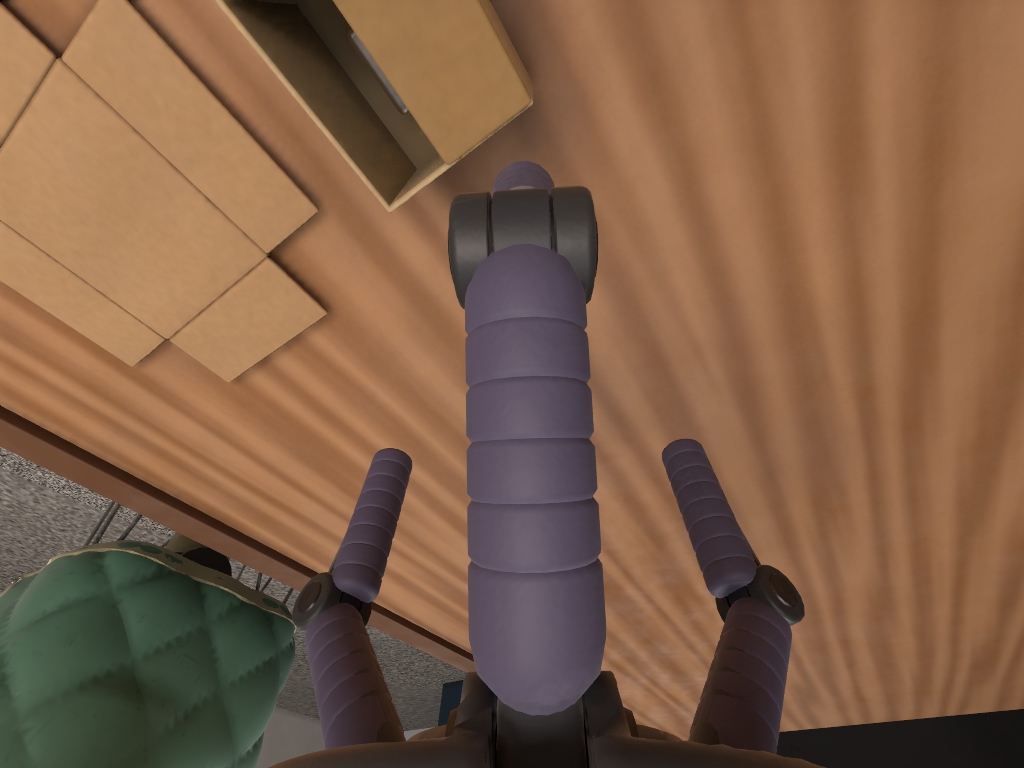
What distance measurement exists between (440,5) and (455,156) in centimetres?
4.2

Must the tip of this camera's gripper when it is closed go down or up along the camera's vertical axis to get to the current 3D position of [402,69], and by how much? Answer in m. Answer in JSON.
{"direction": "up", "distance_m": 0.106}

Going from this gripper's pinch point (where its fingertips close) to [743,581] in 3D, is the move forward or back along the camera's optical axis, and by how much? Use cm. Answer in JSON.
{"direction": "back", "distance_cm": 2.5}

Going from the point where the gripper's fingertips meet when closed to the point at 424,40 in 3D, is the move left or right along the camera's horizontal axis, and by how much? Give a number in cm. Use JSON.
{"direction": "left", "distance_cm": 3.4}

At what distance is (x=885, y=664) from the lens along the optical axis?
64.6 cm

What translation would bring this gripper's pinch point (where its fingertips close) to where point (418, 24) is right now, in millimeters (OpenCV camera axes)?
(-36, -115, 2)

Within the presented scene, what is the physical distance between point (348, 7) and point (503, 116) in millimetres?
56

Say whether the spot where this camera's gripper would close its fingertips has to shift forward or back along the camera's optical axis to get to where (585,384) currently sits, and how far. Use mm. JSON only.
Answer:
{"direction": "back", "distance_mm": 88}

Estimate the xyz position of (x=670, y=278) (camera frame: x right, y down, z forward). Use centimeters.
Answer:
(9.4, -6.3, 25.5)

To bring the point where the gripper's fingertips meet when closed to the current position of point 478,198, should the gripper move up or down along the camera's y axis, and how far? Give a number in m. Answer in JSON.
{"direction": "up", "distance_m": 0.022}

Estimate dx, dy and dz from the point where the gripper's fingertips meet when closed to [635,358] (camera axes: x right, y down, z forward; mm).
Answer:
(78, -19, 161)

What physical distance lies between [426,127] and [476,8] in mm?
37

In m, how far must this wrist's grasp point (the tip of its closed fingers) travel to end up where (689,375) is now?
0.207

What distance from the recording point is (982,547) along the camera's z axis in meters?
0.432

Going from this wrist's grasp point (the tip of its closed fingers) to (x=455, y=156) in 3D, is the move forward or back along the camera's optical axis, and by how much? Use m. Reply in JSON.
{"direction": "forward", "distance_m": 0.026}

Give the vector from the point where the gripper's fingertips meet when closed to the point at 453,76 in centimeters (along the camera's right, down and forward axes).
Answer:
(-2.6, -10.4, 1.1)

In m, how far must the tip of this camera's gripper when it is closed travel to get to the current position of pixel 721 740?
0.089

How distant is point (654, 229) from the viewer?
9.32 inches

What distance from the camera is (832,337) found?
278mm

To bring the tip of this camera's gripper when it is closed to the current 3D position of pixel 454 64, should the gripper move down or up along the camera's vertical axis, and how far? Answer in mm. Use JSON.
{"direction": "up", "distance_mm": 107}
